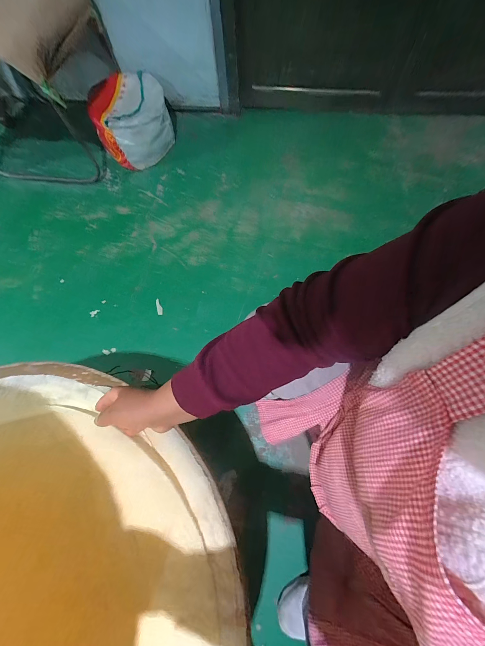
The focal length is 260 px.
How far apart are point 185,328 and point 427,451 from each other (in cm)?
76.5

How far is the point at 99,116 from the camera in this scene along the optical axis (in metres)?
0.976

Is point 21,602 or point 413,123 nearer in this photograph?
point 21,602

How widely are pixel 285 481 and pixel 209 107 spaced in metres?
1.549

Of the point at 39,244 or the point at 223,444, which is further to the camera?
the point at 39,244

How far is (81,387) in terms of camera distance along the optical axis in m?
0.464

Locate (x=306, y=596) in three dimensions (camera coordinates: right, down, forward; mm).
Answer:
(145, 620, 587)

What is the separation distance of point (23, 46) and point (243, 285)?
0.899 meters

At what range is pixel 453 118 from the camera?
40.67 inches

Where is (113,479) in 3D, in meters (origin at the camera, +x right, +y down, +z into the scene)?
(-0.196, 0.239, 0.395)

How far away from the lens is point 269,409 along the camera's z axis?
46.3 cm

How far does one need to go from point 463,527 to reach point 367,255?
0.718ft

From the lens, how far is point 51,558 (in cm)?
37.0

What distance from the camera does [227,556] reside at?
0.371 m

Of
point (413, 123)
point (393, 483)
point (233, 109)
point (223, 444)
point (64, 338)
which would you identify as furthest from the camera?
point (233, 109)

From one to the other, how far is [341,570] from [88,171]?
1.574 m

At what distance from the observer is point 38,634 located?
1.127 feet

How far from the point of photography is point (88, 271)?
969 millimetres

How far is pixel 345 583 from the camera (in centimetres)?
41.3

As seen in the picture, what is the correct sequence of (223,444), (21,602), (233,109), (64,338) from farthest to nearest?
(233,109), (64,338), (223,444), (21,602)

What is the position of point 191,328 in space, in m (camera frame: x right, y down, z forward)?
(-0.173, 0.020, 0.875)

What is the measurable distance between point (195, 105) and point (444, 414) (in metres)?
1.542
